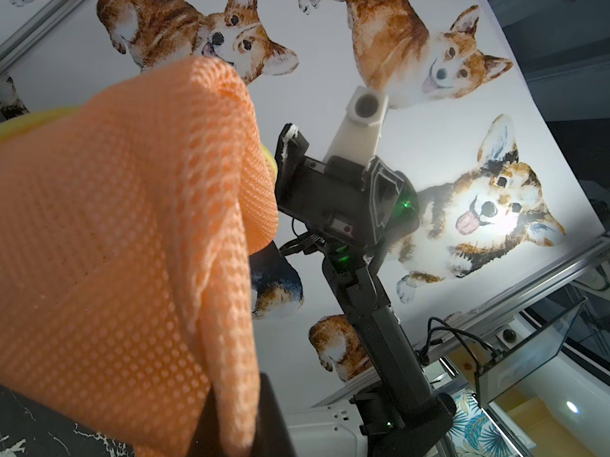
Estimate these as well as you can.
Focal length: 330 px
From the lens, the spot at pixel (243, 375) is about 80 mm away.
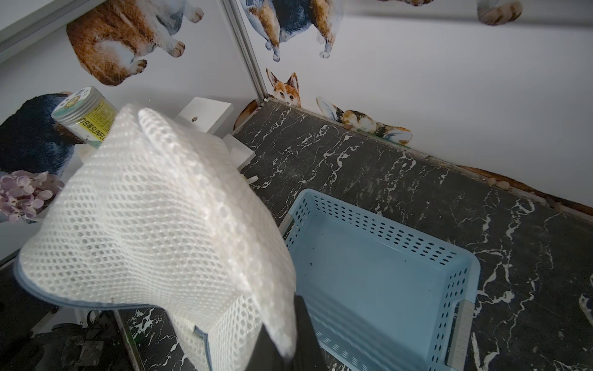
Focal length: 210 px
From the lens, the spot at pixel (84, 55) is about 449 mm away.
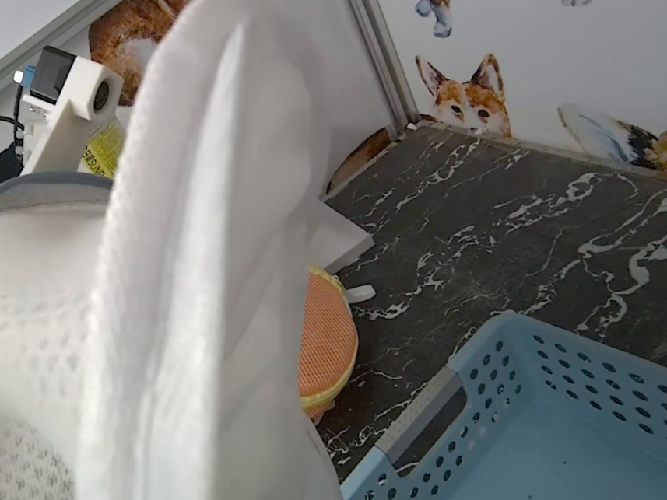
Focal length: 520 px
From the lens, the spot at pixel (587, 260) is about 601 mm away.
